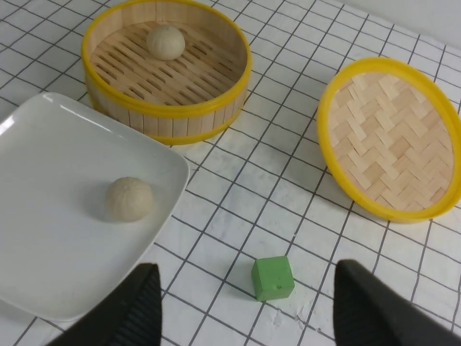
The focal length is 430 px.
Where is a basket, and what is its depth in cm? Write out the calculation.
Position in the image: (182, 105)
Edges: (84, 72), (250, 72)
Size in pixels = 250 - 84 = 166 px
Real size ≈ 20.9 cm
Depth = focal length × real size / size in pixels = 430 × 20.9 / 166 = 54.1 cm
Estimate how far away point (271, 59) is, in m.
0.698
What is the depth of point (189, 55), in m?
0.638
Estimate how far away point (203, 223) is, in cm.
51.1
